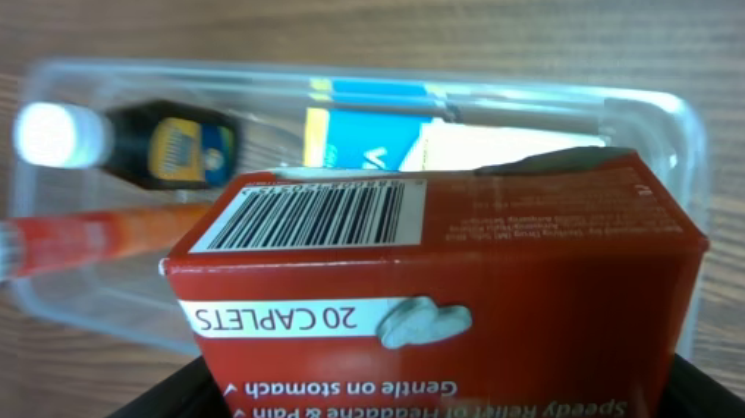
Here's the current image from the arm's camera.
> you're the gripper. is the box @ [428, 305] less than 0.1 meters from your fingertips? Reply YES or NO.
YES
